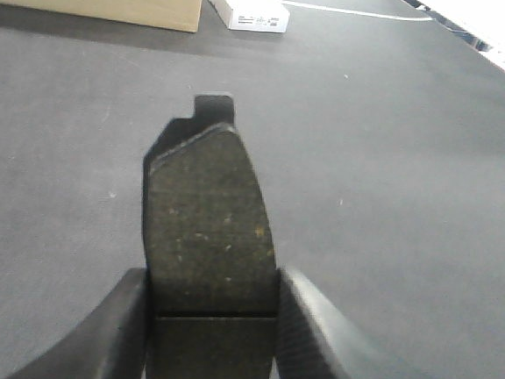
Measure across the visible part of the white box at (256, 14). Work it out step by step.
True span ≈ 15.8 cm
Opposite edges: (219, 14), (288, 14)
Span in the image = 288 − 219 = 69 px
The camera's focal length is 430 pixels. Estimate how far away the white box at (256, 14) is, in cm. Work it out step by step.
Distance from the camera = focal length × true span / span in the image = 430 × 15.8 / 69 = 98.5 cm
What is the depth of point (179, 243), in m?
0.114
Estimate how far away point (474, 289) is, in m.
0.457
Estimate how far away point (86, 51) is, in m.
0.762
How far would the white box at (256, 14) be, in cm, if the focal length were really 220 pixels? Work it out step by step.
Distance from the camera = focal length × true span / span in the image = 220 × 15.8 / 69 = 50.4 cm
